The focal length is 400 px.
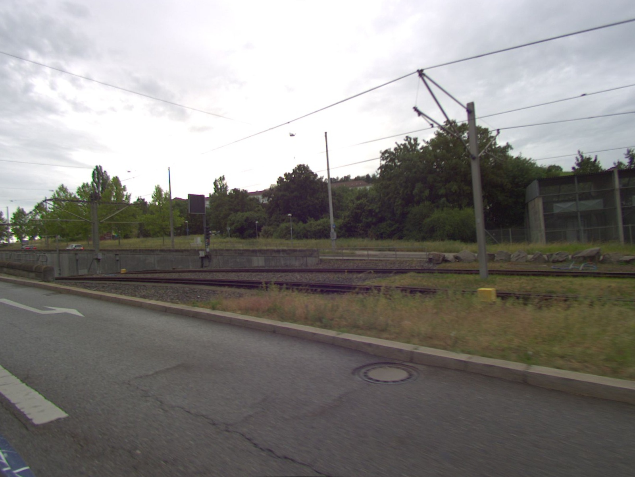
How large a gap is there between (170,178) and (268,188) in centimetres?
1796

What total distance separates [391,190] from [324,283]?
128ft

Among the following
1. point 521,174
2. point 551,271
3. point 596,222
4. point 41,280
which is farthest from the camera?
point 521,174

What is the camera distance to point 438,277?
623 inches

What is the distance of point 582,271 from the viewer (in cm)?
1670

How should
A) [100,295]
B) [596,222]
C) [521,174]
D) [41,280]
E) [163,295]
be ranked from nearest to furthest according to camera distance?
[100,295] < [163,295] < [41,280] < [596,222] < [521,174]

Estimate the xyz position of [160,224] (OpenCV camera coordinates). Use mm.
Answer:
(-24838, -2164, 61853)

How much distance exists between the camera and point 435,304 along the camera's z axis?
785 cm

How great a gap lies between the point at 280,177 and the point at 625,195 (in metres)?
46.5

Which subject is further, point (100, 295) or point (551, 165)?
point (551, 165)

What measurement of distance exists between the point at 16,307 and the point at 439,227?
39136 millimetres

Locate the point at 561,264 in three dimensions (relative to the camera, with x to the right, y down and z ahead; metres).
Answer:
(11.36, 1.20, 18.86)

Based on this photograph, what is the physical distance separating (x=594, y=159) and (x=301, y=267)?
40.0 meters

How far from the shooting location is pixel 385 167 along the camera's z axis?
54692mm

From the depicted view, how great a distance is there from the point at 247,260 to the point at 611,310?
2786cm

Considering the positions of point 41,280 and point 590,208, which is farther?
point 590,208

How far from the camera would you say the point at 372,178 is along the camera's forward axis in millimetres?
56047

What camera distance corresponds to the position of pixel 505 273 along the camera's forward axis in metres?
16.9

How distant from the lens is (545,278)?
14.2 meters

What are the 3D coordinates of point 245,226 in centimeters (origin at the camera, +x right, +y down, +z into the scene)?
(-1360, -223, 7379)

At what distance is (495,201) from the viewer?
2170 inches

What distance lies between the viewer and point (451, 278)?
15556 millimetres
